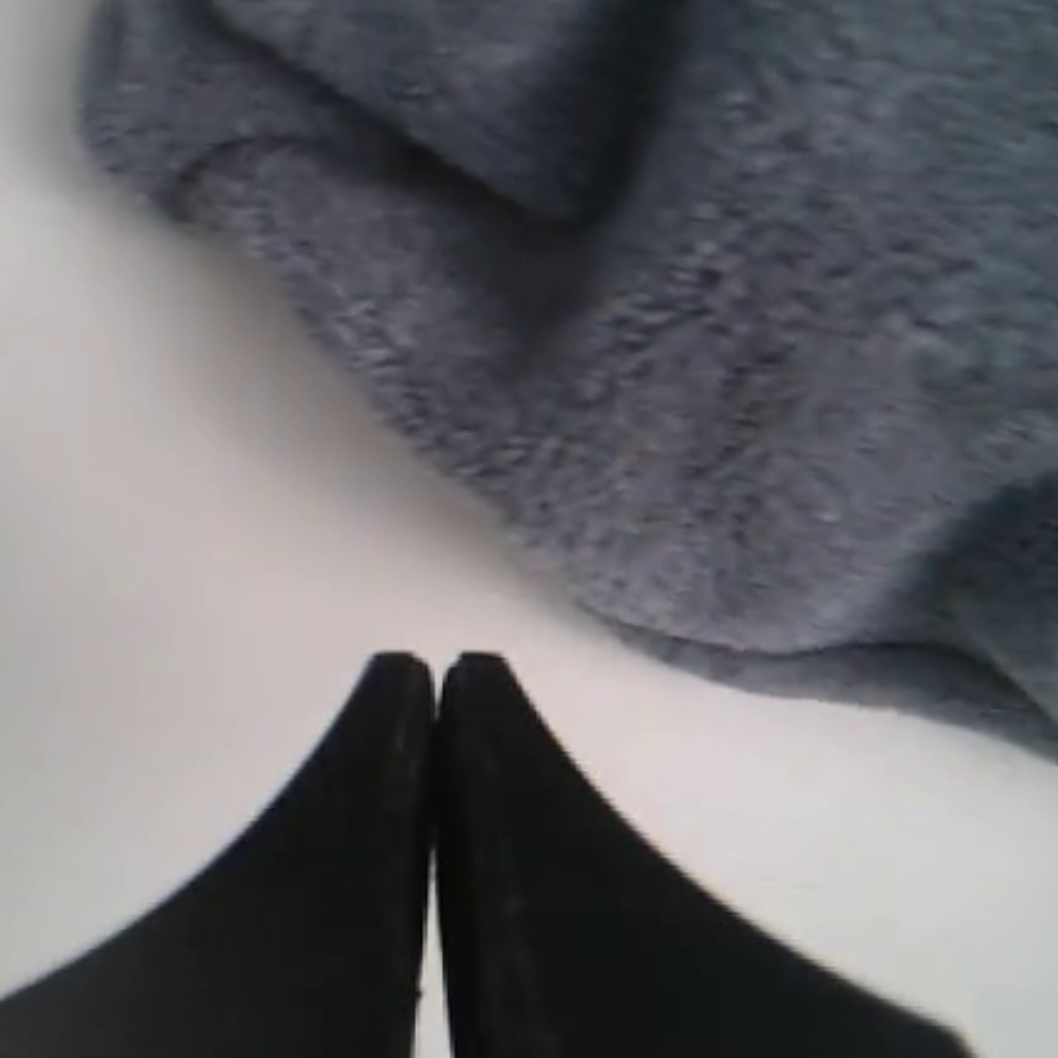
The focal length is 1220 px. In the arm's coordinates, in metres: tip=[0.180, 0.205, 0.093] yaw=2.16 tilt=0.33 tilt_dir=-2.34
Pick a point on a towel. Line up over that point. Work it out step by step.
Towel: pixel (772, 253)
Spot straight below the gripper: (459, 632)
Offset right in the image ≈ 0.036 m
Offset up in the image ≈ 0.058 m
Image right, in the arm's axes = (cos(yaw), sin(yaw)) = (cos(2.16), sin(2.16)) = (-0.556, 0.831)
Image up, in the arm's axes = (-sin(yaw), cos(yaw)) = (-0.831, -0.556)
Move = offset right * image right + offset up * image up = 0.036 * (-0.556, 0.831) + 0.058 * (-0.831, -0.556) = (-0.068, -0.002) m
Target = tip + move = (0.180, 0.205) + (-0.068, -0.002) = (0.112, 0.203) m
Length of the move = sqrt((-0.068)^2 + (-0.002)^2) = 0.068 m
Lined up already (within 0.02 m)? 0.068 >= 0.02, so no
